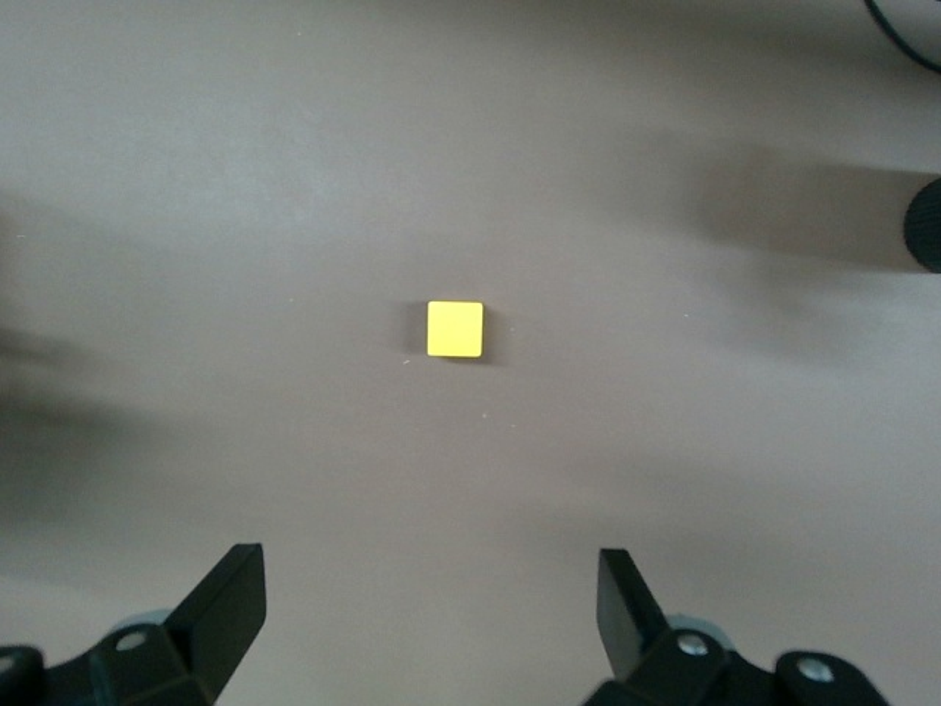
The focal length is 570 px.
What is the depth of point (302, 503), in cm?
58.6
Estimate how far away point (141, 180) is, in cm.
55.2
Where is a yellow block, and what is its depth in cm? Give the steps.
Pixel: (456, 322)
Edges: (455, 302), (455, 356)
Apparent size = 356 − 302 = 54 px
Physical size ≈ 4.9 cm
Distance = focal length × physical size / apparent size = 570 × 4.9 / 54 = 51.7 cm
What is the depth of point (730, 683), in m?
0.099
